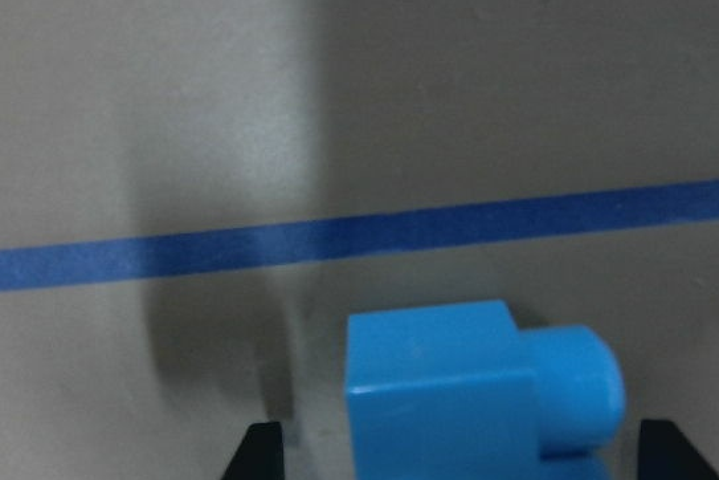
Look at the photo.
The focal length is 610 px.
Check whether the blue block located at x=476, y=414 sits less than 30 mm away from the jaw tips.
no
